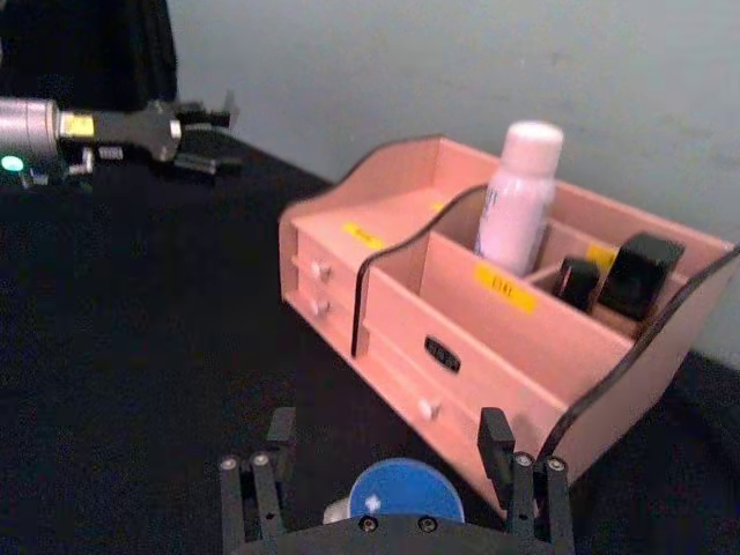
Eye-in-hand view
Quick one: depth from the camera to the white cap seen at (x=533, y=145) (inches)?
11 in.
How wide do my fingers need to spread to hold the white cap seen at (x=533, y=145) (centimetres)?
roughly 3 cm
